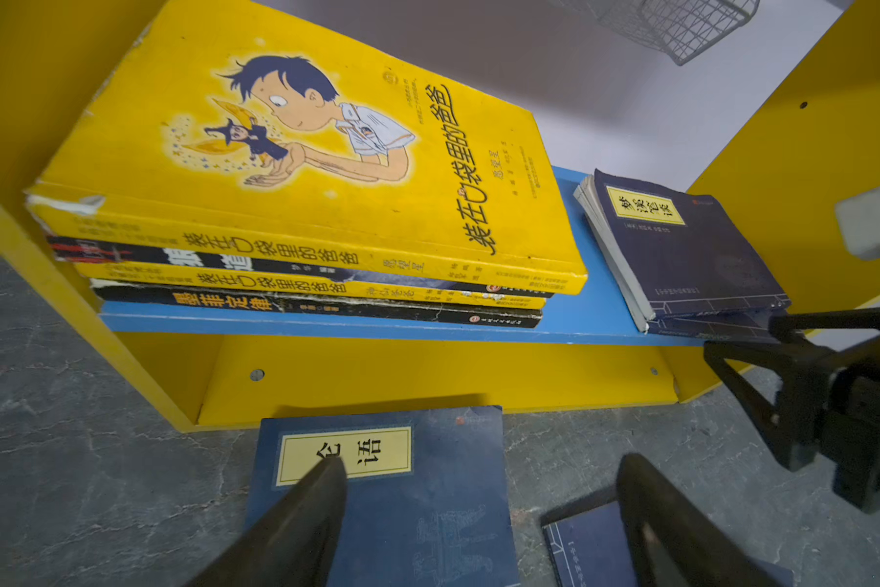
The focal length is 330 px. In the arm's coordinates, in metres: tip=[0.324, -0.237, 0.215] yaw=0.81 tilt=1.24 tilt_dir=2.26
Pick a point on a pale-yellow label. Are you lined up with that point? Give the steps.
Pale-yellow label: pixel (373, 451)
Where the gripper would land if lowered vertically: (382, 557)
Gap right in the image ≈ -0.020 m
Gap up in the image ≈ 0.060 m
Image right, in the arm's axes = (cos(yaw), sin(yaw)) = (cos(0.81), sin(0.81)) = (0.689, 0.724)
Image up, in the arm's axes = (-sin(yaw), cos(yaw)) = (-0.724, 0.689)
Move = gap right * image right + gap up * image up = -0.020 * (0.689, 0.724) + 0.060 * (-0.724, 0.689) = (-0.057, 0.027) m
Target = tip + move = (0.324, -0.237) + (-0.057, 0.027) = (0.267, -0.210) m
Distance to move = sqrt((-0.057)^2 + 0.027^2) = 0.063 m
Lined up (within 0.02 m)? 0.063 >= 0.02, so no
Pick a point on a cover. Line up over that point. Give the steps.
Cover: pixel (259, 139)
Where the gripper would land if lowered vertically: (382, 557)
Gap right in the image ≈ -0.102 m
Gap up in the image ≈ 0.116 m
Image right, in the arm's axes = (cos(yaw), sin(yaw)) = (cos(0.81), sin(0.81)) = (0.689, 0.724)
Image up, in the arm's axes = (-sin(yaw), cos(yaw)) = (-0.724, 0.689)
Move = gap right * image right + gap up * image up = -0.102 * (0.689, 0.724) + 0.116 * (-0.724, 0.689) = (-0.154, 0.006) m
Target = tip + move = (0.324, -0.237) + (-0.154, 0.006) = (0.170, -0.231) m
Distance to move = sqrt((-0.154)^2 + 0.006^2) = 0.154 m
Lined up already (within 0.02 m)? 0.154 >= 0.02, so no
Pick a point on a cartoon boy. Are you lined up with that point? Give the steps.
Cartoon boy: pixel (285, 82)
Where the gripper would land if lowered vertically: (382, 557)
Gap right in the image ≈ -0.106 m
Gap up in the image ≈ 0.157 m
Image right, in the arm's axes = (cos(yaw), sin(yaw)) = (cos(0.81), sin(0.81)) = (0.689, 0.724)
Image up, in the arm's axes = (-sin(yaw), cos(yaw)) = (-0.724, 0.689)
Move = gap right * image right + gap up * image up = -0.106 * (0.689, 0.724) + 0.157 * (-0.724, 0.689) = (-0.187, 0.031) m
Target = tip + move = (0.324, -0.237) + (-0.187, 0.031) = (0.137, -0.206) m
Distance to move = sqrt((-0.187)^2 + 0.031^2) = 0.190 m
Lined up (within 0.02 m)? 0.190 >= 0.02, so no
